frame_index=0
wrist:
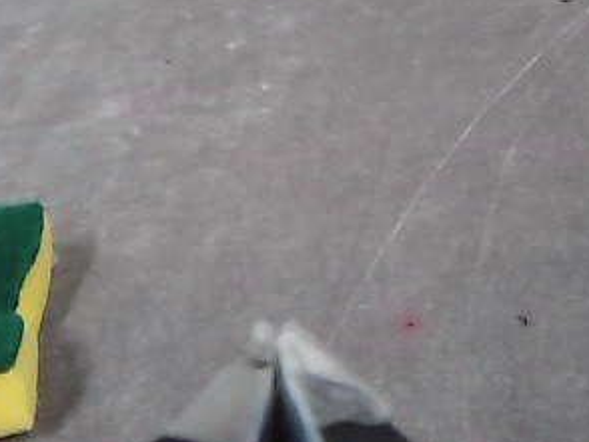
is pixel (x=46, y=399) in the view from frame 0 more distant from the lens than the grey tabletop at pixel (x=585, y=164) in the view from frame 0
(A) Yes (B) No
B
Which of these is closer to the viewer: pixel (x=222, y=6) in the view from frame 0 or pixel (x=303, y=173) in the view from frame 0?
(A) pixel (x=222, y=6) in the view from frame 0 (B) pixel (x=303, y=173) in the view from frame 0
B
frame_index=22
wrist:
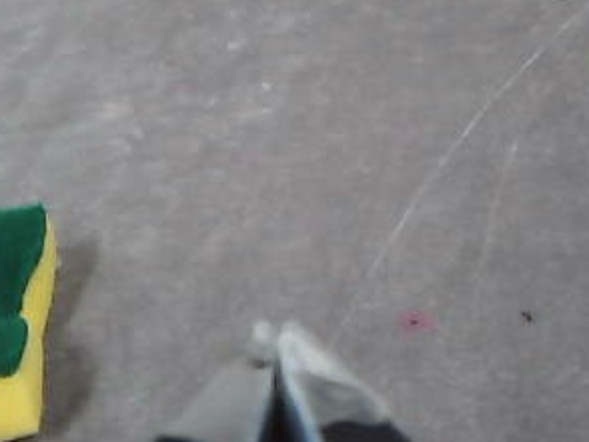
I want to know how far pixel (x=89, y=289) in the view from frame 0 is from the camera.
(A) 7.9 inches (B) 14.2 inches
B
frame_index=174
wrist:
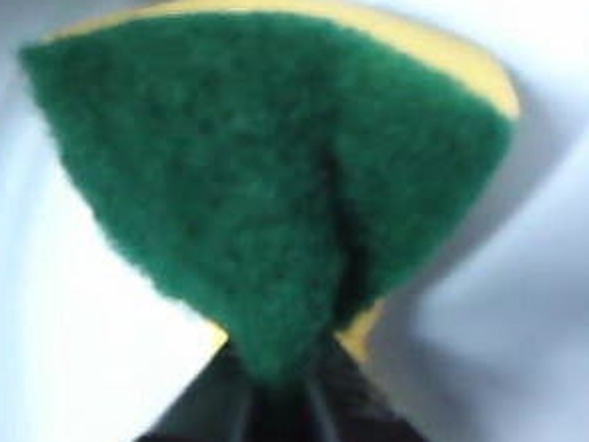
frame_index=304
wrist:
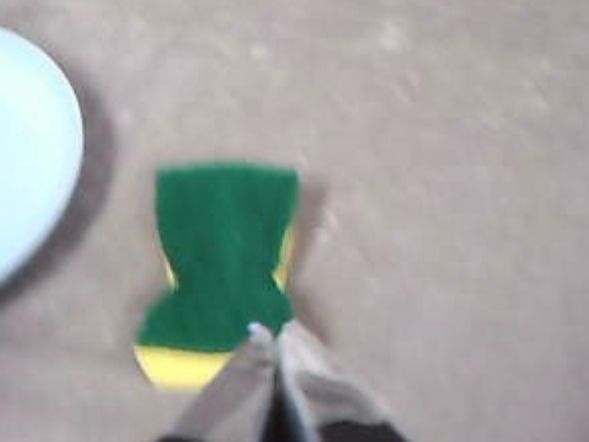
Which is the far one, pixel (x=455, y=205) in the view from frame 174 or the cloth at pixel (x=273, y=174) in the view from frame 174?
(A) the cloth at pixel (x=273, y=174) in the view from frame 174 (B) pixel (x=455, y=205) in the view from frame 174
B
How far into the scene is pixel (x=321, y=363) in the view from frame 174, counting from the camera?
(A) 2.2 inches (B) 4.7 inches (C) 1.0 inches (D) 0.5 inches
B
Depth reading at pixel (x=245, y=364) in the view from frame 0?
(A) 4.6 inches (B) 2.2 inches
A
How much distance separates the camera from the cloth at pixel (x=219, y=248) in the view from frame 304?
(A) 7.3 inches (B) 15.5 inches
B
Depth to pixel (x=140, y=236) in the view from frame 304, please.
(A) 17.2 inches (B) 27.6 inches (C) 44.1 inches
A
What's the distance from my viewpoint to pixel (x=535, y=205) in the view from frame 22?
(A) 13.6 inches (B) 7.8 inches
A
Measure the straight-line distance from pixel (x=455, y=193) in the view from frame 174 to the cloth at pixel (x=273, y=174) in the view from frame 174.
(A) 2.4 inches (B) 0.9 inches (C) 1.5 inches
C
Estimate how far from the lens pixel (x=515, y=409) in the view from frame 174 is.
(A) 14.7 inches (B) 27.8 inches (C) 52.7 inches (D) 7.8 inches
D
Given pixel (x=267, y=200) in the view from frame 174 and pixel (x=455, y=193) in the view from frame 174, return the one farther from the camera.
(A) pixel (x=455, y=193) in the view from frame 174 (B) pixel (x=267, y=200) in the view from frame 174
A
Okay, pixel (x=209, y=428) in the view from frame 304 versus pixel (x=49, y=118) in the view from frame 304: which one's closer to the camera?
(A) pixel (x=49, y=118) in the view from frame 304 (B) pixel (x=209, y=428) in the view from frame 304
B
